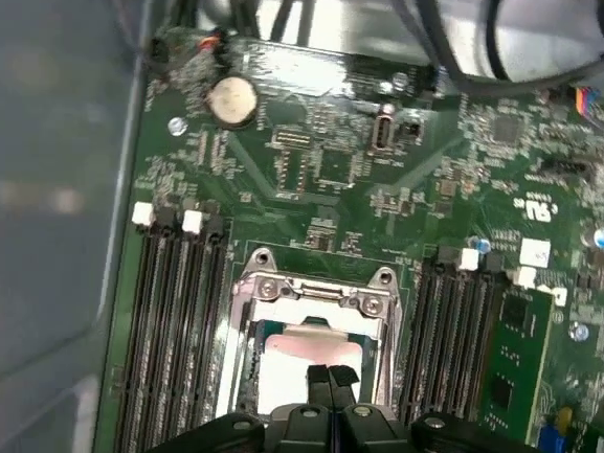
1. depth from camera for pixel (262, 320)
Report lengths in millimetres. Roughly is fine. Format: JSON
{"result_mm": 182}
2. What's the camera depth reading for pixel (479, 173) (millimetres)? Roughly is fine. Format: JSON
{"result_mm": 186}
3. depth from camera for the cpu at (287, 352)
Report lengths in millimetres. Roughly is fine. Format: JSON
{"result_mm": 177}
